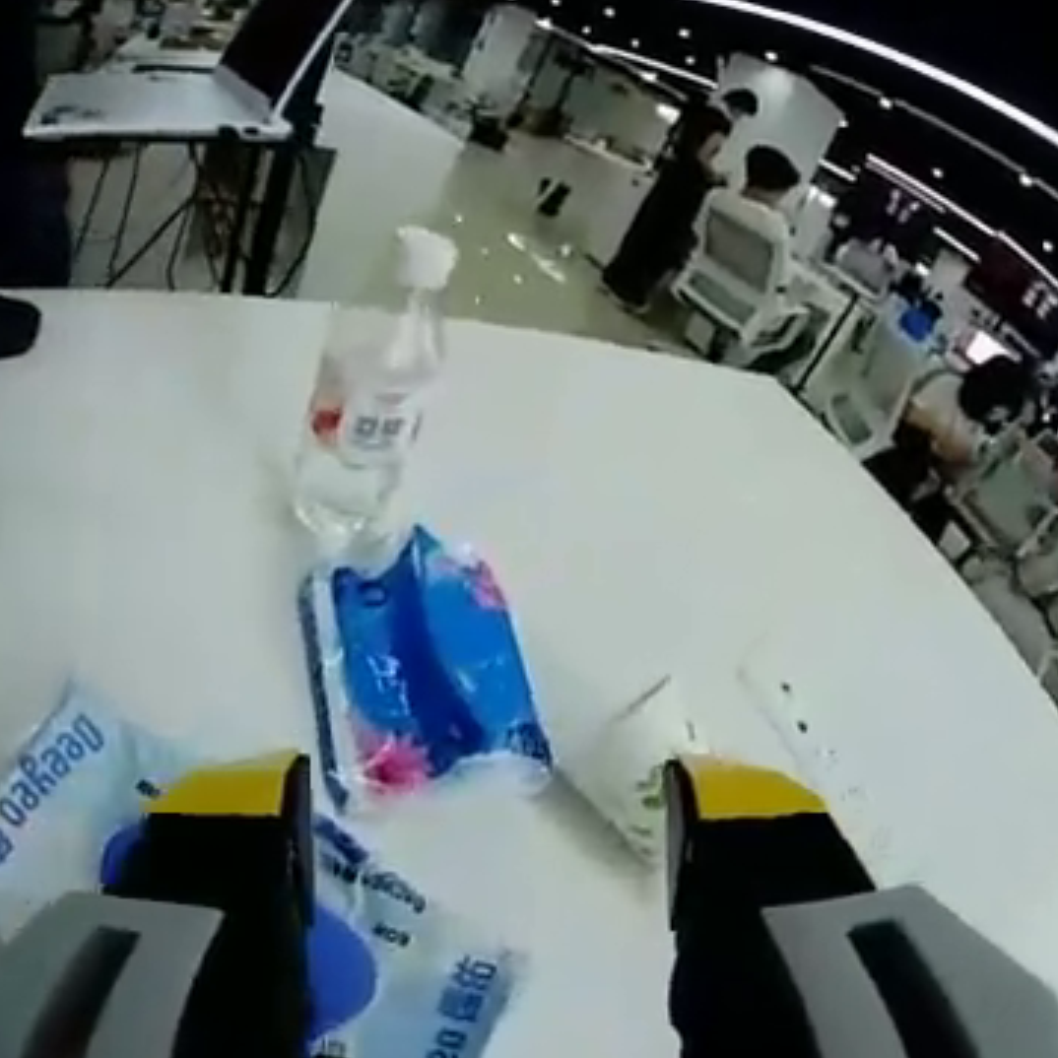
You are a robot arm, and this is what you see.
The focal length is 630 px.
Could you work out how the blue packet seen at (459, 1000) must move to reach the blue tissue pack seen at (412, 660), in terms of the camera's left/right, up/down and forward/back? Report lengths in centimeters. 2.5 cm to the left / 11.4 cm up / 10.7 cm forward
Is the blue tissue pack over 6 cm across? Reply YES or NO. YES
